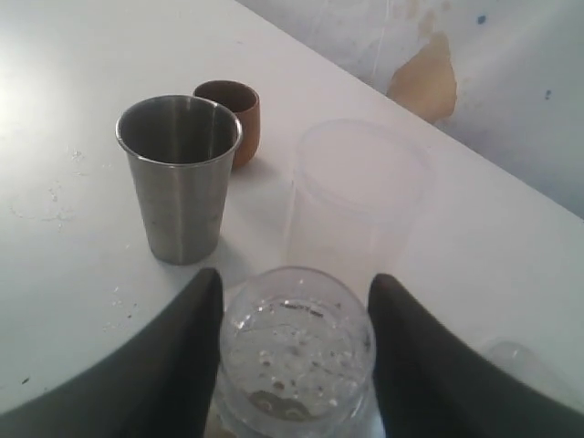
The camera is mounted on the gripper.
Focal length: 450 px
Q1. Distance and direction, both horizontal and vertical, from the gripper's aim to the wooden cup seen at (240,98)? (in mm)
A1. 49mm left; 10mm up

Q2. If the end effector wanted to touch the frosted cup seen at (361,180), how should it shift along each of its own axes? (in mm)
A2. 76mm right; 71mm down; 342mm forward

